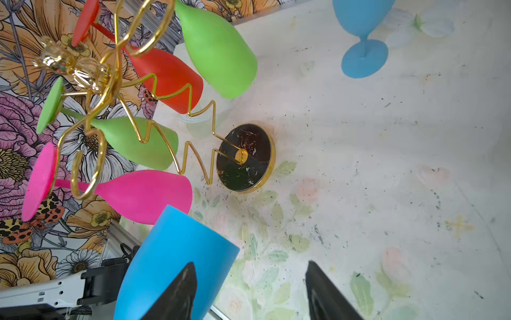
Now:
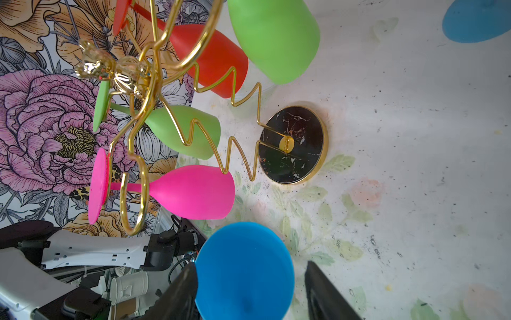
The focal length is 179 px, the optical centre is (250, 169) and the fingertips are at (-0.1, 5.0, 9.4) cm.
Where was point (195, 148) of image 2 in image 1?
[153, 155]
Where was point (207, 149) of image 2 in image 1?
[166, 157]
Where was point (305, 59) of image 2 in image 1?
[248, 78]
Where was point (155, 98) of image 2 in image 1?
[113, 96]
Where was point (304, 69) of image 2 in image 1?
[247, 86]
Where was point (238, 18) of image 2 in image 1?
[192, 43]
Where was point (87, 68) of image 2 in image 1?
[46, 61]
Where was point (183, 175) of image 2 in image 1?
[138, 178]
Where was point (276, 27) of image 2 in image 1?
[222, 51]
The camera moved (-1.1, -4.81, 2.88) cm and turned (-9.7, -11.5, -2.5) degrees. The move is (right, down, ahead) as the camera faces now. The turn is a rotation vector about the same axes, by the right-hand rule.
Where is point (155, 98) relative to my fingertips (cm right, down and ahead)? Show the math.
Match in image 1: (113, 96)
Lens distortion: small
With the camera's turn undone = (113, 96) rotated by (9.7, 11.5, 2.5) degrees = (158, 64)
Disparity in y = 64 - 98 = -34 px
Pixels from centre = 64 - 169 = -105 px
Depth = (focal length * move down - pixels from centre * move ahead) / disparity = (179 * (-4.81) - (-105) * 2.88) / (-34) = (-860.99 - (-302.4)) / (-34) = -558.59 / (-34) = 16.4 cm
Right of the camera ~ -8.7 cm
Down from the camera ~ -6.1 cm
Offset = (right, down, depth) - fingertips = (-8.7, -6.1, 16.4) - (-0.1, 5.0, 9.4) = (-8.6, -11.1, 7.0) cm
Would closing now pinch that exact spot? no
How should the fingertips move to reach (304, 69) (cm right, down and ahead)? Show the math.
Match in image 1: (247, 86)
Lens distortion: small, but non-square pixels can throw off triangulation
Depth by eye ~ 22.2 cm
Right of the camera ~ 6.7 cm
Down from the camera ~ -11.6 cm
Offset = (right, down, depth) - fingertips = (6.7, -11.6, 22.2) - (-0.1, 5.0, 9.4) = (6.8, -16.6, 12.8) cm
Would closing now pinch that exact spot? no
